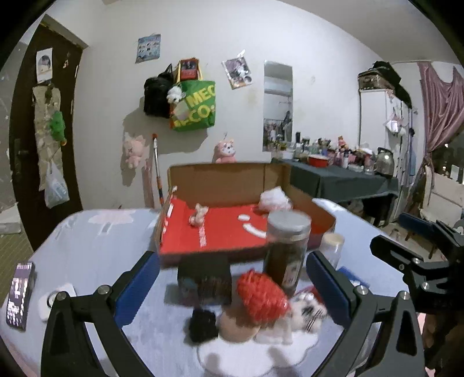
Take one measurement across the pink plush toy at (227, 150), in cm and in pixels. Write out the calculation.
True size: about 14.4 cm
Endpoints: (216, 152), (234, 150)
Size in the image = sqrt((234 - 216)^2 + (152 - 150)^2) = 18 px
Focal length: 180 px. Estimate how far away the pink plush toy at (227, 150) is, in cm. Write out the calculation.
Distance from the camera = focal length * true size / size in the image = 180 * 14.4 / 18 = 144.0 cm
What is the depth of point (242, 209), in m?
0.530
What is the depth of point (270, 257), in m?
0.216
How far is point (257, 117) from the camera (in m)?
1.387
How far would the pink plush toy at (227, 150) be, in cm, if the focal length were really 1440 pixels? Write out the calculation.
Distance from the camera = focal length * true size / size in the image = 1440 * 14.4 / 18 = 1152.0 cm
